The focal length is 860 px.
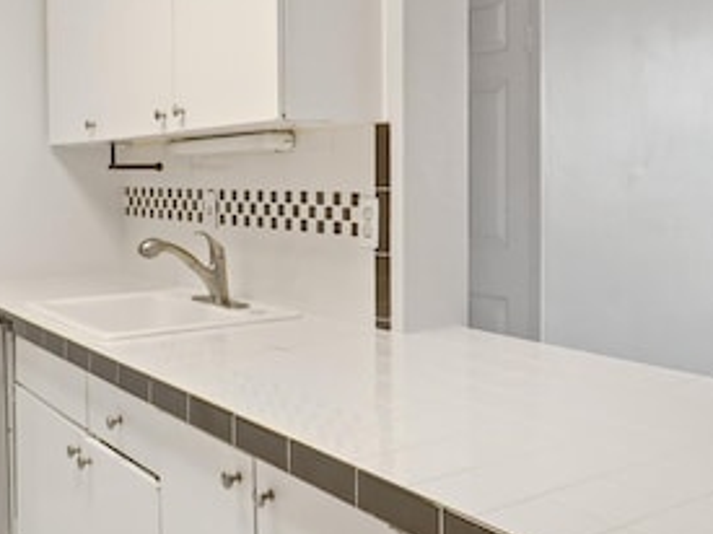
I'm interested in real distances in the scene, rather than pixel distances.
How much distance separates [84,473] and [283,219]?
2.87ft

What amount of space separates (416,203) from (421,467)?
40.9 inches

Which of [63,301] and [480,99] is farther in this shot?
[480,99]

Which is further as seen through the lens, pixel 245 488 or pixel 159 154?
pixel 159 154

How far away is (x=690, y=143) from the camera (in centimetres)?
351

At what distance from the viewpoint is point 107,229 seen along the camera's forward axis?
129 inches

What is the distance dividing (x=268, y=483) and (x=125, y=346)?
615mm

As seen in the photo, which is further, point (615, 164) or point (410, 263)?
point (615, 164)

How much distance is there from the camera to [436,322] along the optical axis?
2138 mm

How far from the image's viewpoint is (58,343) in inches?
79.2

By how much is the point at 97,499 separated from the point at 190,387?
1.89 feet

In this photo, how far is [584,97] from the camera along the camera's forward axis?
3.15 m

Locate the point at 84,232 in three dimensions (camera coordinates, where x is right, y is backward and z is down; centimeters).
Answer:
(-104, -321, -13)

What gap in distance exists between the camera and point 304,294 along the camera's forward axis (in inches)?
93.5

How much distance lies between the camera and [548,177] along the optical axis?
3.06m

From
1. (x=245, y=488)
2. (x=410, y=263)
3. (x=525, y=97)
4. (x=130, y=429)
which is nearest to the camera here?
(x=245, y=488)

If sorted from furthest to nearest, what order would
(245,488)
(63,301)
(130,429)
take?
(63,301) → (130,429) → (245,488)

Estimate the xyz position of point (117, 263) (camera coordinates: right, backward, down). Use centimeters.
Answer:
(-94, -332, -2)

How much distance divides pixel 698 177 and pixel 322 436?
9.06 feet

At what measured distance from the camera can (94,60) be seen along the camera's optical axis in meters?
2.65

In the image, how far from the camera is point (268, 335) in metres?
2.04

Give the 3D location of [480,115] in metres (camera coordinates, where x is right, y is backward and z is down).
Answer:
(0.45, -3.21, -0.56)

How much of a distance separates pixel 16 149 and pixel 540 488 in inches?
99.5
